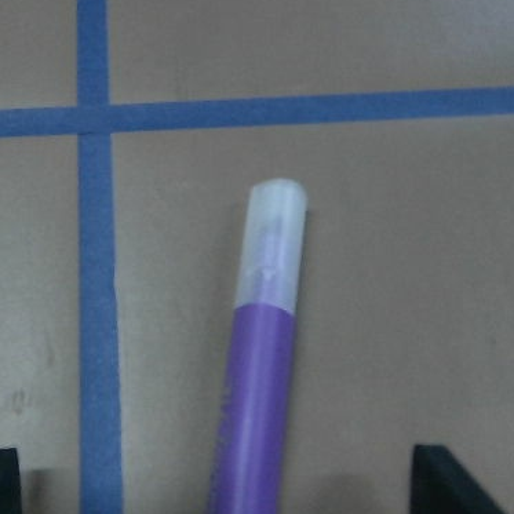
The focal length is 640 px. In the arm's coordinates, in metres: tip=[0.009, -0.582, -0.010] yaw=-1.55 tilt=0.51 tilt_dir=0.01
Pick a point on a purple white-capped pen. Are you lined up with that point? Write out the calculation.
Purple white-capped pen: pixel (262, 374)
Going straight down, the gripper lands at: (218, 453)
Gap right in the image ~ 0.010 m
Gap up in the image ~ 0.017 m
Image right, in the arm's axes = (cos(yaw), sin(yaw)) = (cos(-1.55), sin(-1.55)) = (0.021, -1.000)
Image up, in the arm's axes = (-sin(yaw), cos(yaw)) = (1.000, 0.021)
Move = gap right * image right + gap up * image up = 0.010 * (0.021, -1.000) + 0.017 * (1.000, 0.021) = (0.017, -0.010) m
Goal = tip + move = (0.009, -0.582) + (0.017, -0.010) = (0.026, -0.592) m
Length of the move = sqrt(0.017**2 + (-0.010)**2) = 0.01972 m
Lined up (within 0.02 m)? 0.01972 < 0.02, so yes
